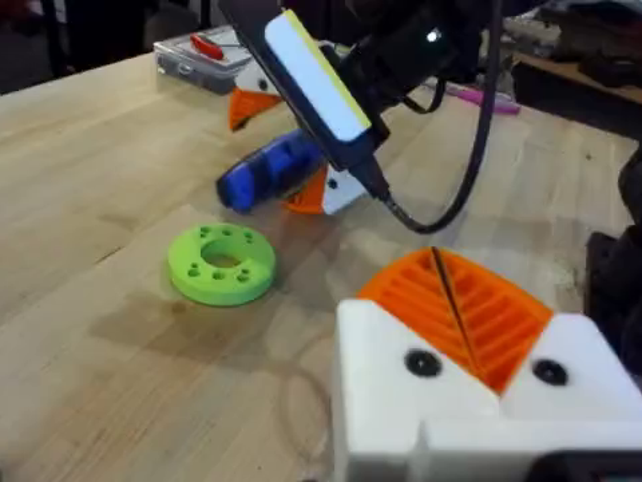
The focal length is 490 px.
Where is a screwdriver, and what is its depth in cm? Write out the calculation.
Position in the image: (269, 170)
Edge pixels: (256, 151), (282, 195)
Span in the image = sqrt((282 - 256)**2 + (195 - 151)**2) = 51 px
Actual span ~ 5.1 cm
Distance = focal length * actual span / span in the image = 490 * 5.1 / 51 = 49.0 cm
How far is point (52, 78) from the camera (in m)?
2.732
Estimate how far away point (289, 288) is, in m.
0.411
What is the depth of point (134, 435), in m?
0.290
